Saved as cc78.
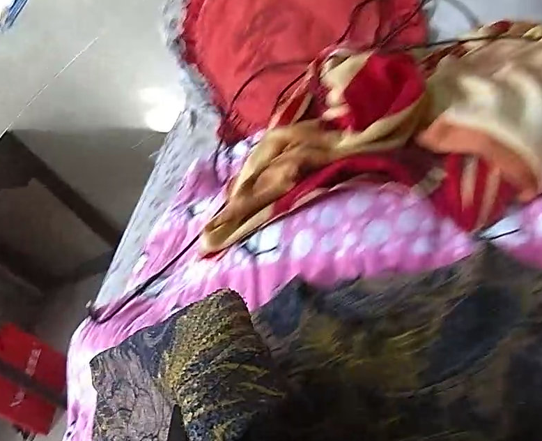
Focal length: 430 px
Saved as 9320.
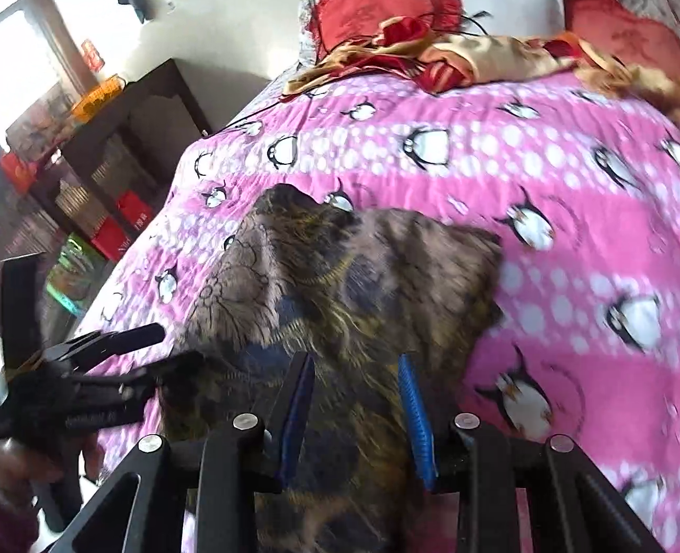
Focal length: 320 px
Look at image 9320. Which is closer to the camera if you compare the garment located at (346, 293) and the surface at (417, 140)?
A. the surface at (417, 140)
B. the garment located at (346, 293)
B
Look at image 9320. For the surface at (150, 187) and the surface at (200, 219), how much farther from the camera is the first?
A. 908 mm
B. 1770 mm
B
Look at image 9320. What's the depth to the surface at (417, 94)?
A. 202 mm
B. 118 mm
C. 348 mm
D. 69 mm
C
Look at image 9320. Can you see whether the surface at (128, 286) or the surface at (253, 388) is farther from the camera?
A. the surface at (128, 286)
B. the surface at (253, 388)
A
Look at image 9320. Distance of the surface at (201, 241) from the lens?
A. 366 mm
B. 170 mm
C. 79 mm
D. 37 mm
A
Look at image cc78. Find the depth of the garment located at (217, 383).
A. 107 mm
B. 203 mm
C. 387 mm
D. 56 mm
A
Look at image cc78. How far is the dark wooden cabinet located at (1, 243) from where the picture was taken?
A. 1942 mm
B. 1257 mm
A
